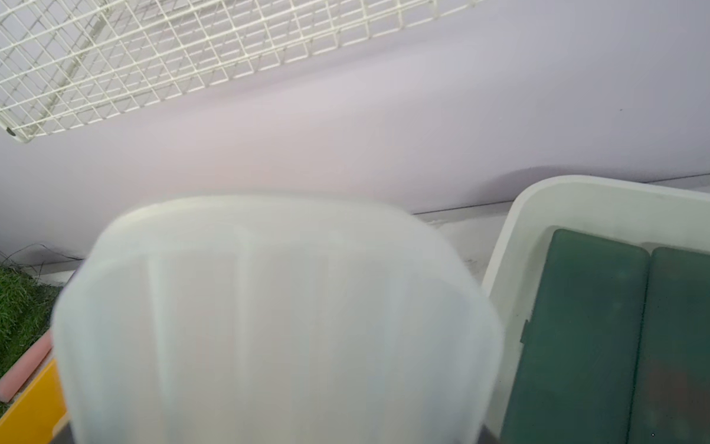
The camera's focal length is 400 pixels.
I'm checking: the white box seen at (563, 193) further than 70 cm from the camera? No.
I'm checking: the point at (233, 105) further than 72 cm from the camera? No.
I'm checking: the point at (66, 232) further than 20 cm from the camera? Yes.
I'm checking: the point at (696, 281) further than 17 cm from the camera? Yes.
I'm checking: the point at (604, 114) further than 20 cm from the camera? Yes.
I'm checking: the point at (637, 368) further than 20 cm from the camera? Yes.
